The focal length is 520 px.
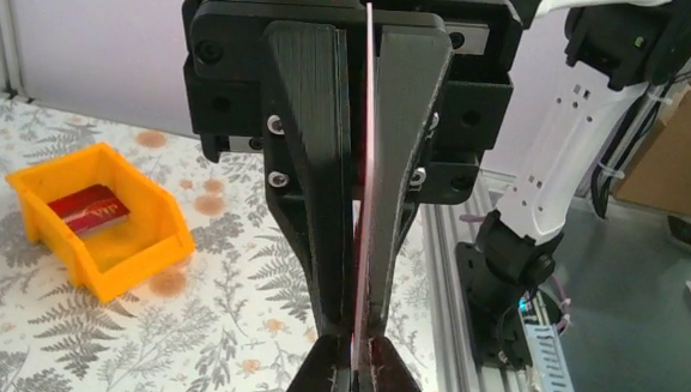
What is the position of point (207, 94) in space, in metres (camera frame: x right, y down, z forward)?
(-0.042, -0.031, 0.157)

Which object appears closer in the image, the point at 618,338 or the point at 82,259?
the point at 82,259

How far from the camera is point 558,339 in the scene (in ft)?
2.156

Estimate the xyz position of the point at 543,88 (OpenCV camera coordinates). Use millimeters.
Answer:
(319, -174, 829)

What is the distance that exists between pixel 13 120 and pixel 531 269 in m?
0.748

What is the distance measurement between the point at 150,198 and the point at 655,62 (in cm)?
52.9

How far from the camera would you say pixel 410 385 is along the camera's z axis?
73mm

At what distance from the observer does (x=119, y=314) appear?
55.2cm

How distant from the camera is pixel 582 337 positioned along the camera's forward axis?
0.668 meters

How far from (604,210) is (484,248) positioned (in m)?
0.403

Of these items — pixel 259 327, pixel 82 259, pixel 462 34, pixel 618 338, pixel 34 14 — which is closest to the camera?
pixel 462 34

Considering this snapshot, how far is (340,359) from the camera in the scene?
0.091m

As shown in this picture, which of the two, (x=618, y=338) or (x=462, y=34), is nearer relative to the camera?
(x=462, y=34)

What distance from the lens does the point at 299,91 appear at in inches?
4.98

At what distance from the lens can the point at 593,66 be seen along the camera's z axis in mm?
462

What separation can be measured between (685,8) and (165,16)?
677mm

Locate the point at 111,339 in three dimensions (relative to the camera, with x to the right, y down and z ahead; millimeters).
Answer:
(-237, 145, 528)

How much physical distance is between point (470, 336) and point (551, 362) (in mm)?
101

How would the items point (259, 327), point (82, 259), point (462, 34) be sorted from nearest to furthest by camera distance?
point (462, 34) → point (82, 259) → point (259, 327)

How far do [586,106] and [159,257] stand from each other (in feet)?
1.544

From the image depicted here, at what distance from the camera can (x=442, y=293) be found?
0.682 meters

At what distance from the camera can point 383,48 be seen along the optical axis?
133 millimetres

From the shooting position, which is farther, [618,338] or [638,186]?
[638,186]
